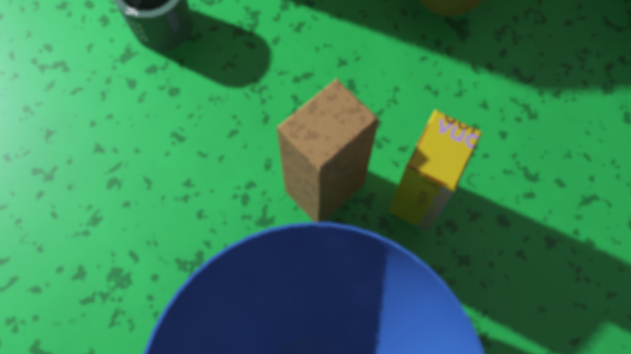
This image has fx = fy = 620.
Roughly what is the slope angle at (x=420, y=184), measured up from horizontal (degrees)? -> Approximately 90°
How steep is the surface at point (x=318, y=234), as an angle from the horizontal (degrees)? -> Approximately 74°
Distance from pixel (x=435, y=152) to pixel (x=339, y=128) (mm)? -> Approximately 40 mm
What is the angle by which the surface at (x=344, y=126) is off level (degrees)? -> Approximately 0°
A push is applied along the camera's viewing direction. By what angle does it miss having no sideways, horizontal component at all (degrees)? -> Approximately 20°
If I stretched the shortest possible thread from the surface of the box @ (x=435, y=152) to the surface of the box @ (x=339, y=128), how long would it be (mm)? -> Approximately 16 mm
